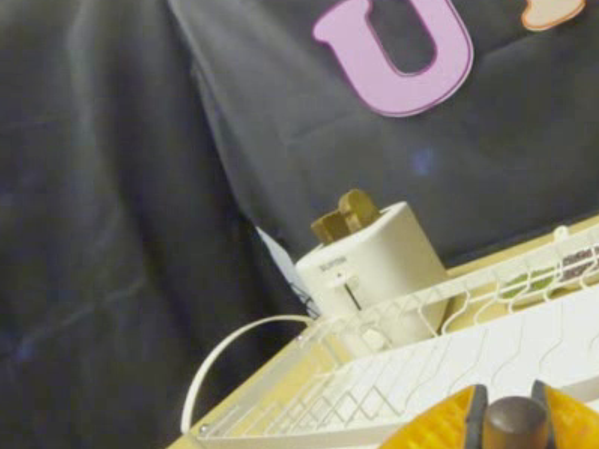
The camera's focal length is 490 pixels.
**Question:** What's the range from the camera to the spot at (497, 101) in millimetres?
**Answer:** 756 mm

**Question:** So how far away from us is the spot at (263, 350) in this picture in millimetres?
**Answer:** 1026 mm

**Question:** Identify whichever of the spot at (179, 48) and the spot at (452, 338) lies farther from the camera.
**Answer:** the spot at (179, 48)

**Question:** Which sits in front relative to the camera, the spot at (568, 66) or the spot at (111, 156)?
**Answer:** the spot at (568, 66)

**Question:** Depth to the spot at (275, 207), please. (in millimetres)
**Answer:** 1050 mm

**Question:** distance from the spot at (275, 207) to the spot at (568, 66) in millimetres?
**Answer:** 658 mm

